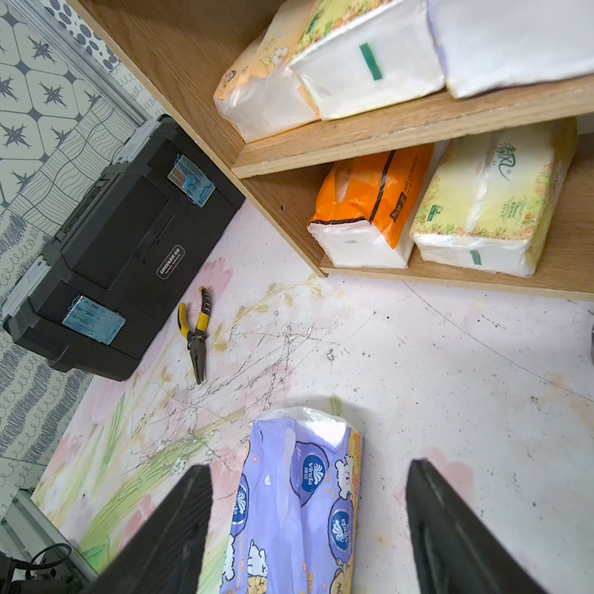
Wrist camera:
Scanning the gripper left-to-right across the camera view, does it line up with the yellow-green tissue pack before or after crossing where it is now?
after
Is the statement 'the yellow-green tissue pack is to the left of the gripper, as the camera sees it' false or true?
false
